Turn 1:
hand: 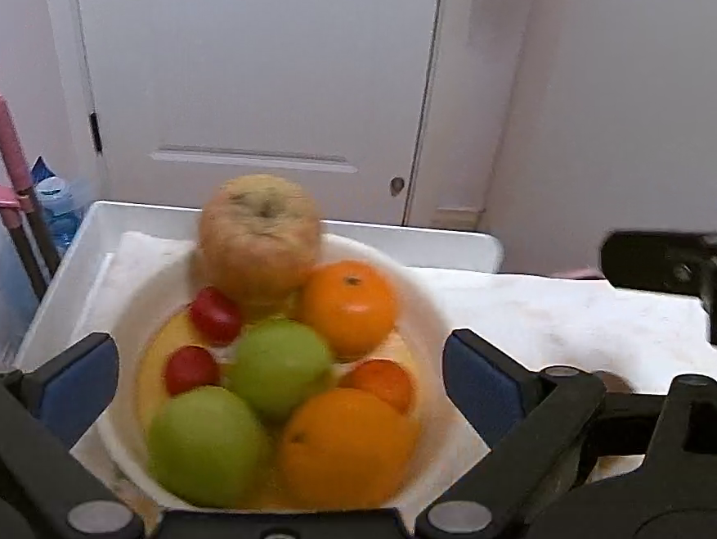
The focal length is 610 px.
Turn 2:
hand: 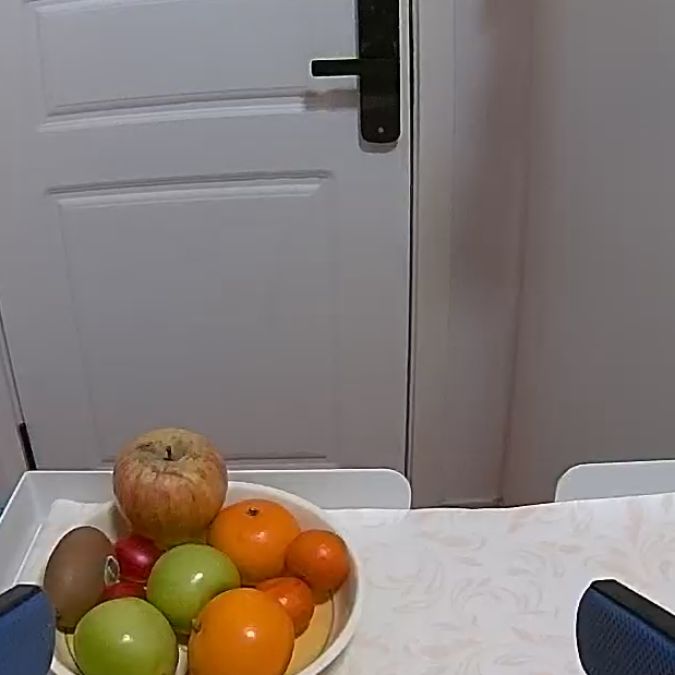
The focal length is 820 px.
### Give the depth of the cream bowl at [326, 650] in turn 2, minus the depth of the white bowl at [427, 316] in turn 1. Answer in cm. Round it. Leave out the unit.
7

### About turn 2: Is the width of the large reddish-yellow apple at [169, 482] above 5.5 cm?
yes

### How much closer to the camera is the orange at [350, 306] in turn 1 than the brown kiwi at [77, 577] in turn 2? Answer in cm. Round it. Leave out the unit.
12

